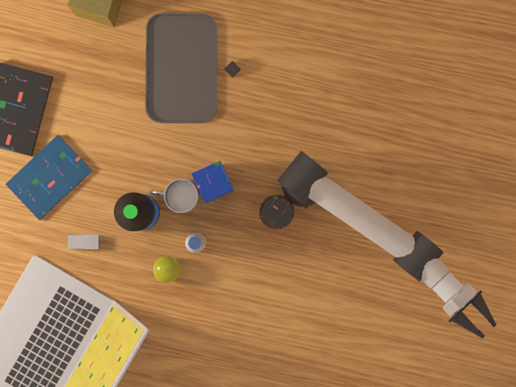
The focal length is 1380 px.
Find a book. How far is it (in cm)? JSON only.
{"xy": [48, 177], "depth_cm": 329.2}
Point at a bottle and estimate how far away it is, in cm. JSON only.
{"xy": [136, 211], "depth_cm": 299.5}
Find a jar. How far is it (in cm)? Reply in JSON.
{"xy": [276, 212], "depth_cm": 316.1}
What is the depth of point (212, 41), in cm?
331.2
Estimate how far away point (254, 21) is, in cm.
331.6
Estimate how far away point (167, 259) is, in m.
3.255
